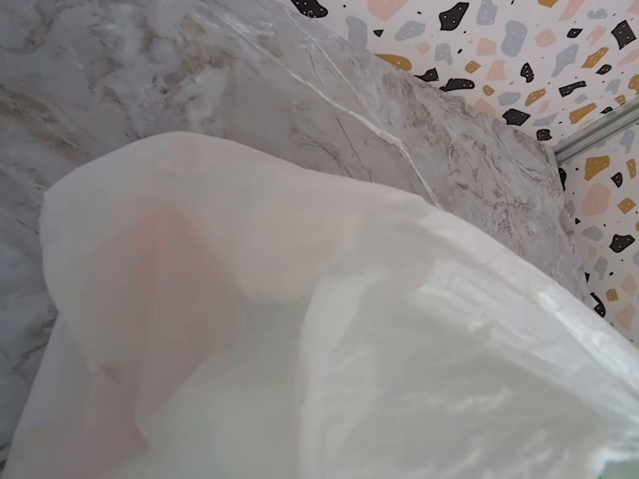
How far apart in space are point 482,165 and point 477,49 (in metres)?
0.147

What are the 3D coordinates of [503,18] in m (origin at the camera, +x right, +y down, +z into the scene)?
(0.237, -0.264, 0.506)

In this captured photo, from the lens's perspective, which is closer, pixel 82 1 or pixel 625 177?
pixel 82 1

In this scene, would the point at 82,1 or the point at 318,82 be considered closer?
the point at 82,1

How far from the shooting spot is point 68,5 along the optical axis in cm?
35.7

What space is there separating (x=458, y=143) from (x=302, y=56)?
9.31 inches

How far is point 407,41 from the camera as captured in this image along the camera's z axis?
54.0 cm

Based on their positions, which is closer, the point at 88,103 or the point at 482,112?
the point at 88,103

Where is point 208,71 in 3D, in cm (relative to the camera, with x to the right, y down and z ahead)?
(-8.8, -13.3, 39.6)

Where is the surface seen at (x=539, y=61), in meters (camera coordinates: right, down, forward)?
(0.323, -0.245, 0.565)

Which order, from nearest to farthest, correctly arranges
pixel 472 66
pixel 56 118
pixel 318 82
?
pixel 56 118, pixel 318 82, pixel 472 66

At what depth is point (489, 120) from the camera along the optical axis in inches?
24.73

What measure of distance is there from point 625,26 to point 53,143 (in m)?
0.649

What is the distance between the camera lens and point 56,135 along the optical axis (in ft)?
1.055

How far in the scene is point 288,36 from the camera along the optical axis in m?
0.458

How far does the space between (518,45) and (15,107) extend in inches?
21.26

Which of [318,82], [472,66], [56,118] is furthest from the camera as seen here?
[472,66]

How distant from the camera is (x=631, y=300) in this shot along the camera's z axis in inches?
24.64

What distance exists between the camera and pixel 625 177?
0.655m

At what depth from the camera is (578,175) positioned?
734mm

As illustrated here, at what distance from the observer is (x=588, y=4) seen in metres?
0.481

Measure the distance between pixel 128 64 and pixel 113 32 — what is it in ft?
0.081

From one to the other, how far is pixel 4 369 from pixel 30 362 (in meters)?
0.011
